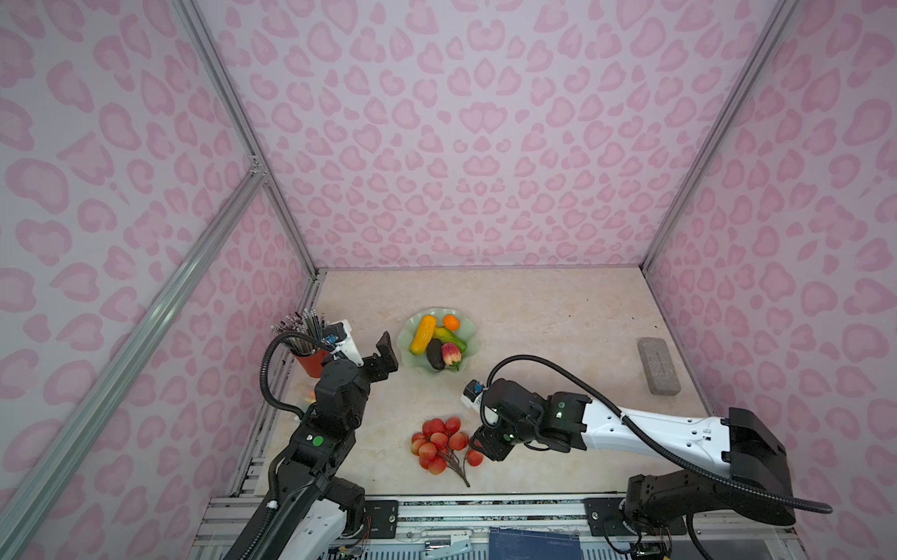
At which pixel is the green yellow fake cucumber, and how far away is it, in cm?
(444, 336), 100.1 cm
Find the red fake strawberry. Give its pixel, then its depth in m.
(451, 353), 0.937 m
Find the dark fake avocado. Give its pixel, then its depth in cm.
(434, 347), 98.5 cm
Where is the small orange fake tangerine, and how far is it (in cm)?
(451, 321), 101.4 cm
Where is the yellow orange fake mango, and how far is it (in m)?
(427, 329), 0.997 m
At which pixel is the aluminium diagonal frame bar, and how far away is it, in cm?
(251, 181), 89.3 cm
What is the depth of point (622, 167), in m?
0.99
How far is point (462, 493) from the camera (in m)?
0.79
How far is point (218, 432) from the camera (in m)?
0.81
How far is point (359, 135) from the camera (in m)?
0.92
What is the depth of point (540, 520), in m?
0.76
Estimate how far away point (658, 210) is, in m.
1.10
